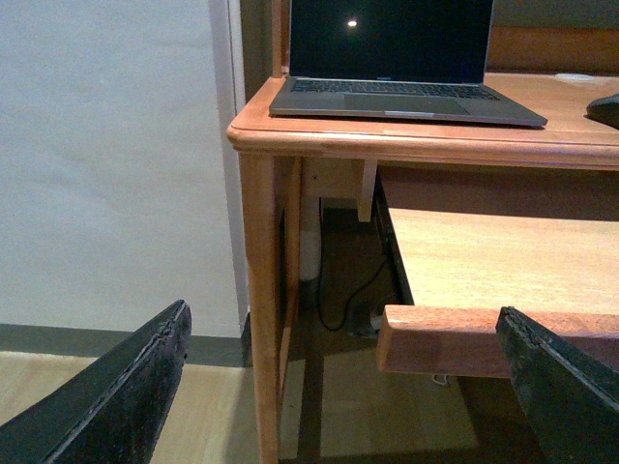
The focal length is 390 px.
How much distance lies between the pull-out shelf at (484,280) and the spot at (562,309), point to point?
5.6 centimeters
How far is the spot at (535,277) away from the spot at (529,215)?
12.2 centimeters
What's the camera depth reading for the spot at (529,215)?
40.9 centimeters
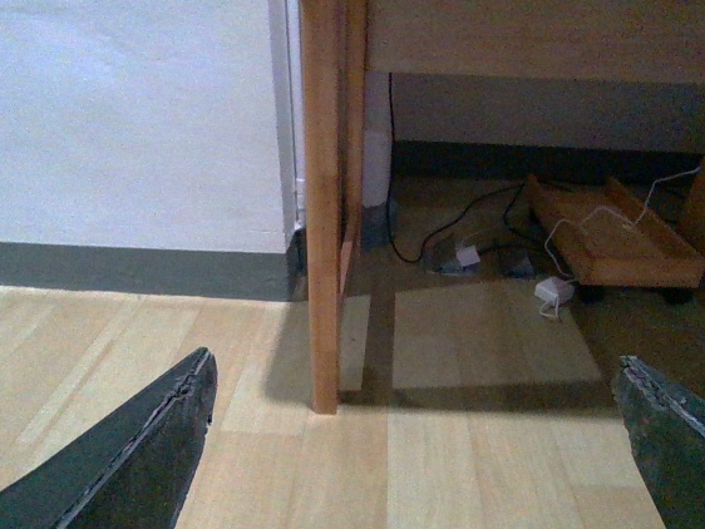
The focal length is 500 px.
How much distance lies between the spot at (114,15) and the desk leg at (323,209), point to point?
48.1 centimeters
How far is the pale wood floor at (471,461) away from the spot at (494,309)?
37.0 centimeters
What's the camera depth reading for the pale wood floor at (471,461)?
67.1 centimeters
